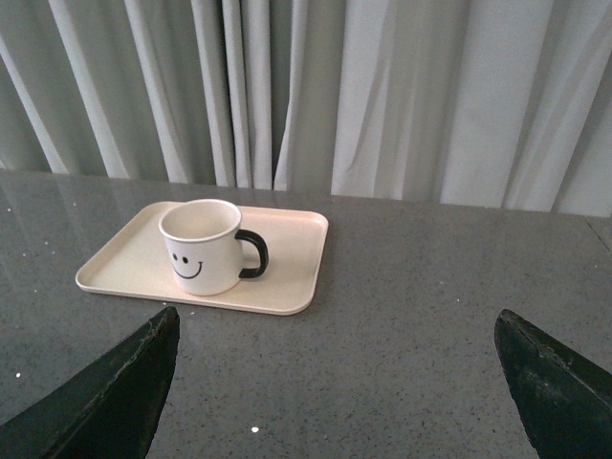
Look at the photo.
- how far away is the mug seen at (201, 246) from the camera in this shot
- 41.0 centimeters
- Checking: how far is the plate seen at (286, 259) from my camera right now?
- 52.3 centimeters
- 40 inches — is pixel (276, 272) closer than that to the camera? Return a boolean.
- True
